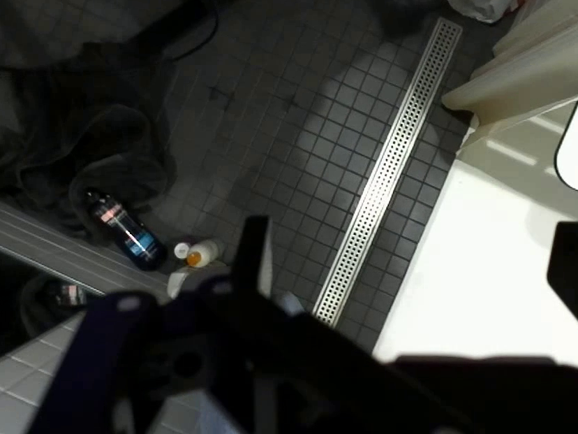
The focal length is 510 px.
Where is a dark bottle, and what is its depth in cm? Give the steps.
Position in the image: (139, 244)
Endpoints: (87, 192), (160, 265)
Size in the image = sqrt((160 - 87)^2 + (265 - 192)^2) = 103 px
Real size ≈ 26.0 cm
Distance = focal length * real size / size in the image = 510 * 26.0 / 103 = 128.7 cm
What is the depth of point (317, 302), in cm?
141.3
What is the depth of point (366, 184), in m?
1.39
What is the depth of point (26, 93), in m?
1.42
